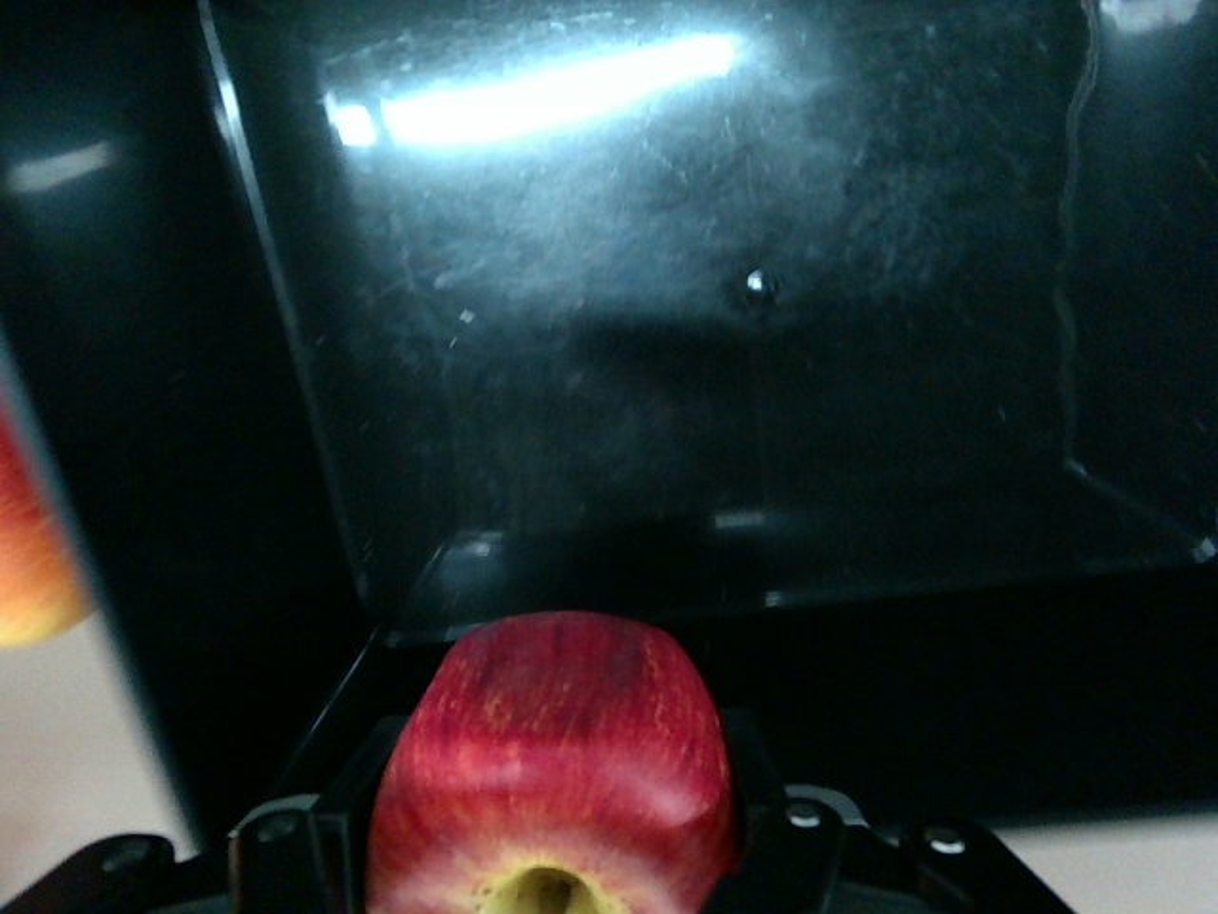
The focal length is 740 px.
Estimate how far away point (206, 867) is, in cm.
10.9
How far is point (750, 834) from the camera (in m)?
0.108
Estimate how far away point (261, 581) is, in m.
0.210
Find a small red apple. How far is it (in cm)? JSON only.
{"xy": [552, 745], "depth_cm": 11.5}
